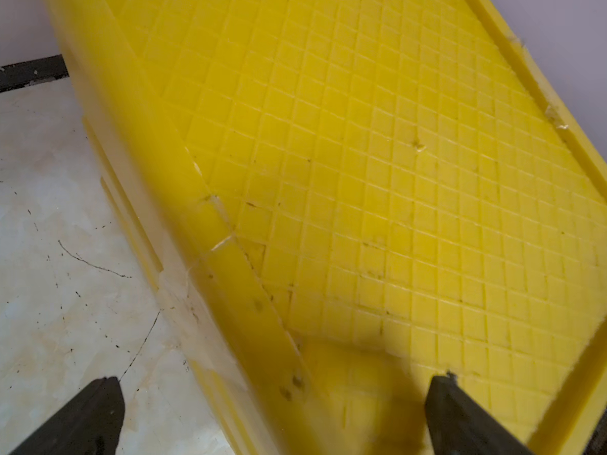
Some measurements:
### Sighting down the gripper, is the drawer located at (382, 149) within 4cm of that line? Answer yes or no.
no

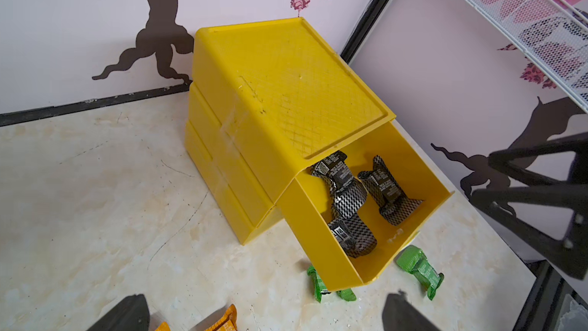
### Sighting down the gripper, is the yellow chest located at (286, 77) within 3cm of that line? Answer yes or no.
no

